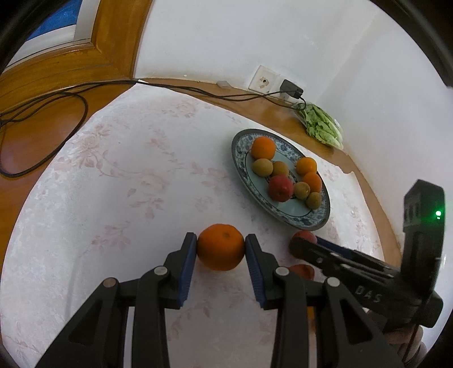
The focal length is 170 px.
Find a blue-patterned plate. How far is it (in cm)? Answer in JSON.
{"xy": [293, 211], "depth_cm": 20.8}
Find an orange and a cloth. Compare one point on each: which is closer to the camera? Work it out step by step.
Orange: at (220, 248), depth ≈ 11.0 cm
Cloth: at (147, 174), depth ≈ 16.1 cm
Compare the depths: 11.0 < 16.1
Closer: orange
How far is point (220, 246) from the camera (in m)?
0.11
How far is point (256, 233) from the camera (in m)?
0.17
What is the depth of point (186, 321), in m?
0.10
